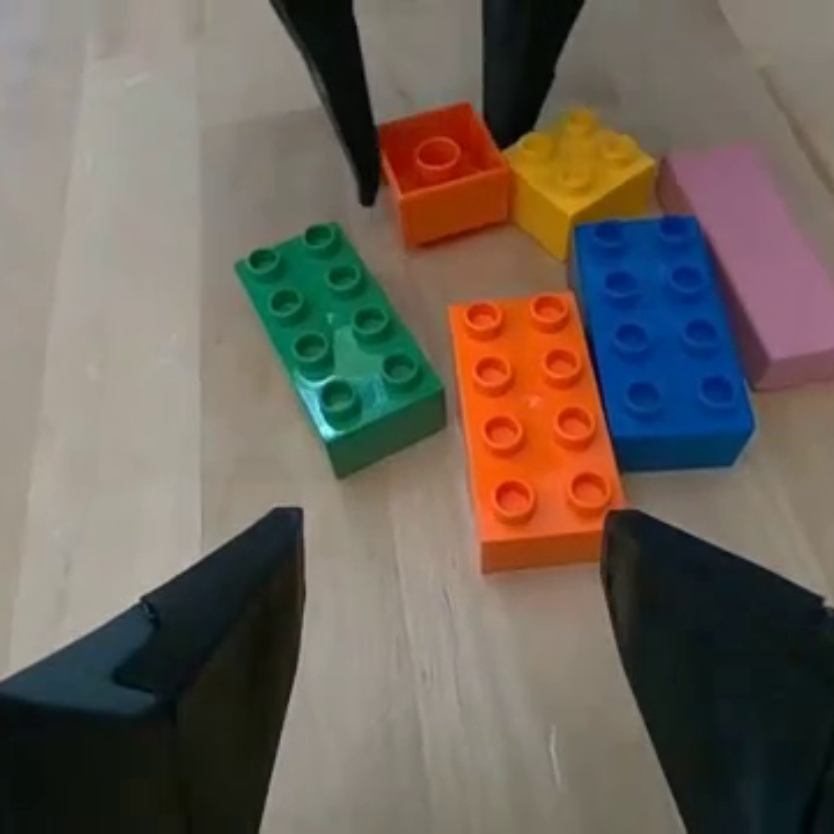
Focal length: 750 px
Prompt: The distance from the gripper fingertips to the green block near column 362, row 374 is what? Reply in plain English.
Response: Distance from the fingertips to the green block near column 362, row 374: 8.0 cm.

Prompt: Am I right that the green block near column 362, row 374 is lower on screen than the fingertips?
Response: No.

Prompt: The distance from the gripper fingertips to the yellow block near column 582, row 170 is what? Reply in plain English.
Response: Distance from the fingertips to the yellow block near column 582, row 170: 13.6 cm.

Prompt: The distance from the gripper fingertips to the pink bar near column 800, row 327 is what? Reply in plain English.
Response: Distance from the fingertips to the pink bar: 12.3 cm.

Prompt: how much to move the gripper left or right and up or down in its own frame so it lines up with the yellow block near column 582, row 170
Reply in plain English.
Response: In the end effector's frame, pointing the fingers straight at the yellow block near column 582, row 170 calls for a shift of 4.3 cm to the right and 5.1 cm up.

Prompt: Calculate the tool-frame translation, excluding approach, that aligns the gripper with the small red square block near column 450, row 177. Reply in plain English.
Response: Go 0.8 cm to the right and 4.9 cm up.

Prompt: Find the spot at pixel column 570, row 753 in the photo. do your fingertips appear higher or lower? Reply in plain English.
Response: The fingertips are higher in the photo.

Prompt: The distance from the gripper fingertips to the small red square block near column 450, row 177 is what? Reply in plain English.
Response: Distance from the fingertips to the small red square block near column 450, row 177: 13.5 cm.

